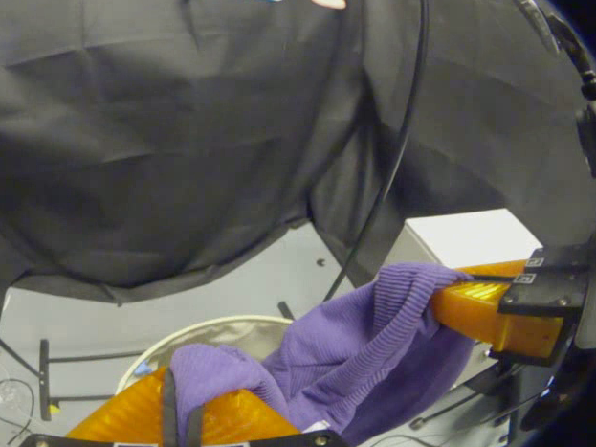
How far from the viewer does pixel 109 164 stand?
0.730m

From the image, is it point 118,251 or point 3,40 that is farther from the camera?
point 118,251

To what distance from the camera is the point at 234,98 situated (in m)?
0.852

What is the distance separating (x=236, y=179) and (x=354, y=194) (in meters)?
0.642

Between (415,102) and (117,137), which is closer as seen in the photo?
(415,102)

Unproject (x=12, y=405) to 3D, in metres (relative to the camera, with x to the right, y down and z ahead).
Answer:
(-0.736, 0.658, 0.447)

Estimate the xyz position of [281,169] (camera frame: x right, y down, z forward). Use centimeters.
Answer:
(-5.6, -22.8, 115.5)

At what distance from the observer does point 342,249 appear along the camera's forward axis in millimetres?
1489

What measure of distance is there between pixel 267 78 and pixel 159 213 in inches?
24.44

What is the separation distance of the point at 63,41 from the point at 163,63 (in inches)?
11.33

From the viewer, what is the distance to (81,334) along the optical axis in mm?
770

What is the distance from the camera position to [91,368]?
2.268ft

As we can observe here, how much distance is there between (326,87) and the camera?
110.0cm

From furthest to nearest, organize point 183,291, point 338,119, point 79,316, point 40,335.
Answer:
1. point 338,119
2. point 183,291
3. point 79,316
4. point 40,335

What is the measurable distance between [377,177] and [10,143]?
1400 mm

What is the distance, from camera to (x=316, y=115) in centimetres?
113.0

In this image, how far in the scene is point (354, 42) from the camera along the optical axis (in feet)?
3.466
